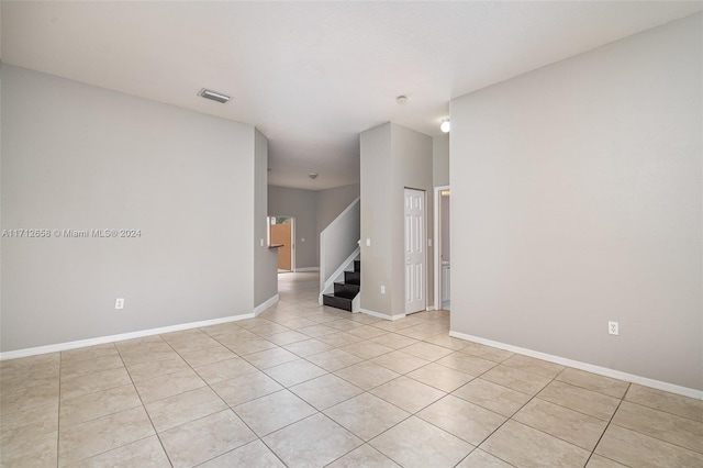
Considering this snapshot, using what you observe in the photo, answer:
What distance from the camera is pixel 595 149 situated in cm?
293

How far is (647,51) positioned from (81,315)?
20.7 feet

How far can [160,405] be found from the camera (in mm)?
2334

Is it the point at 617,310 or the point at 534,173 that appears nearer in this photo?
the point at 617,310

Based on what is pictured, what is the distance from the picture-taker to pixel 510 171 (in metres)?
3.50

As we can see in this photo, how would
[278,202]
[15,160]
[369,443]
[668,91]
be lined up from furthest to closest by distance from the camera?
[278,202], [15,160], [668,91], [369,443]

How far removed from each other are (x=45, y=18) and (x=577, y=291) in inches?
210

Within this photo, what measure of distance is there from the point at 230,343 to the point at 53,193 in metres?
2.59

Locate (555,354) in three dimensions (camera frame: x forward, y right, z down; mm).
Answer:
(3160, 2087, 1232)

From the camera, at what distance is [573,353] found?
120 inches

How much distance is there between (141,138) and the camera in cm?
399

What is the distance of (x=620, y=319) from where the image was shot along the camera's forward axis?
2783 mm

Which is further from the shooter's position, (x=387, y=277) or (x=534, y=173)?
(x=387, y=277)

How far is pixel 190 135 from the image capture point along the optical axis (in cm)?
439

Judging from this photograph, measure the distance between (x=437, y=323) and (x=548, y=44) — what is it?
11.9 feet

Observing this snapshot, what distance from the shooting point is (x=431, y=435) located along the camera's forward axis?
1.98 meters

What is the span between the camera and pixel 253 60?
3152 millimetres

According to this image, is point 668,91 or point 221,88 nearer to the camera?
point 668,91

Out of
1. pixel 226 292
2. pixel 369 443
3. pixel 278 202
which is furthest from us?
pixel 278 202

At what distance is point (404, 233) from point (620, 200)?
9.06ft

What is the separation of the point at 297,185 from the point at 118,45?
25.7 ft

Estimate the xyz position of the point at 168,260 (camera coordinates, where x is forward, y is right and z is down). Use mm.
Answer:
(4191, -2485, 366)

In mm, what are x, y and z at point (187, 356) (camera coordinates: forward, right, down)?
(3322, -1769, 1319)
